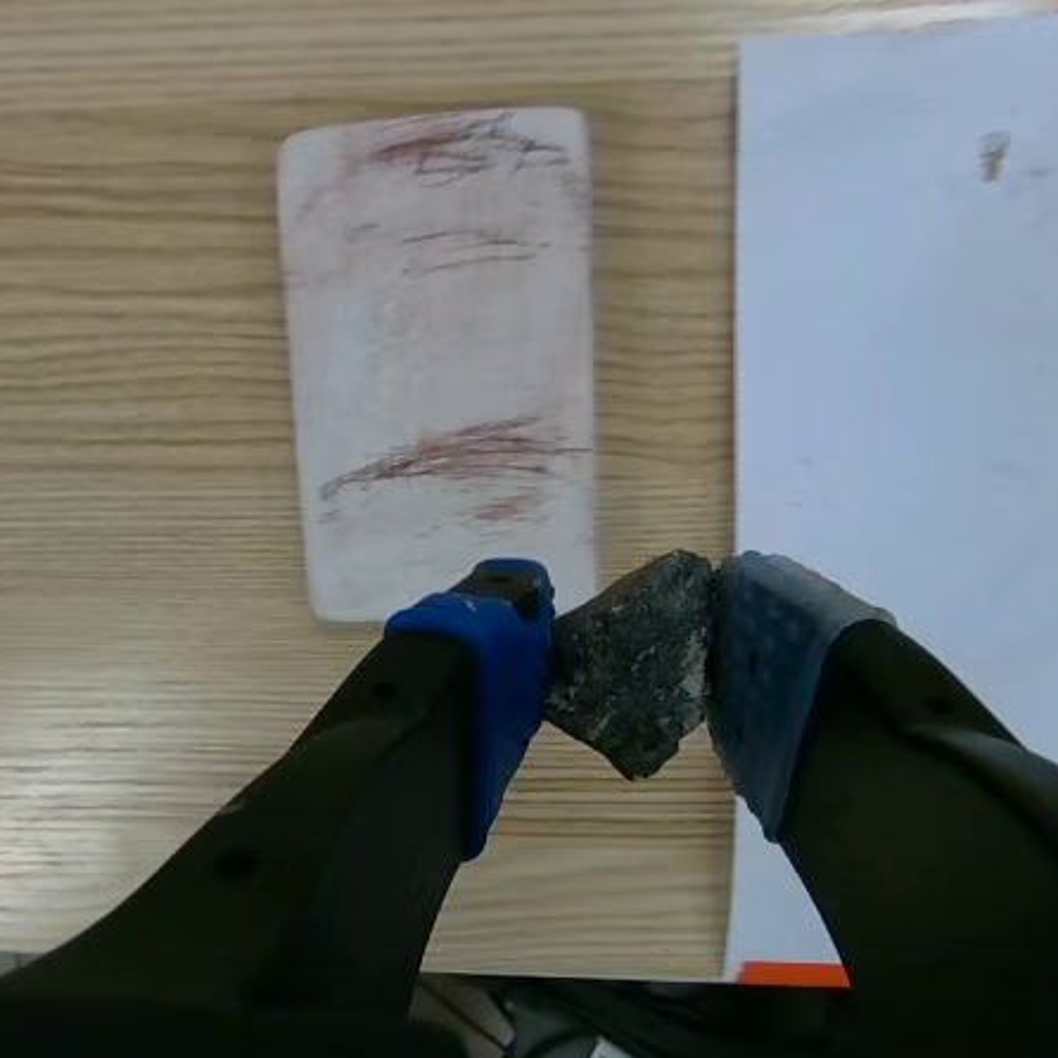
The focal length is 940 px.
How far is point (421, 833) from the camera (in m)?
0.10
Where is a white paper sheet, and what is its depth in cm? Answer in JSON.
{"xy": [1016, 428], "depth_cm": 19.1}
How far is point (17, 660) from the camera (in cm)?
21.9
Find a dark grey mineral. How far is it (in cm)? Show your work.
Position in the image: (629, 691)
Edge pixels: (620, 771), (636, 570)
Span in pixels = sqrt((636 - 620)^2 + (771 - 570)^2) = 202 px
Actual span ≈ 2.9 cm
Distance = focal length * actual span / span in pixels = 940 * 2.9 / 202 = 13.5 cm
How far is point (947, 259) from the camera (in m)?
0.19
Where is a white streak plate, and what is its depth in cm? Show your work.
Position in the image: (440, 354)
Edge pixels: (289, 374), (593, 356)
Span in pixels = sqrt((593 - 289)^2 + (374 - 356)^2) = 305 px
Actual span ≈ 6.1 cm
Distance = focal length * actual span / span in pixels = 940 * 6.1 / 305 = 18.8 cm
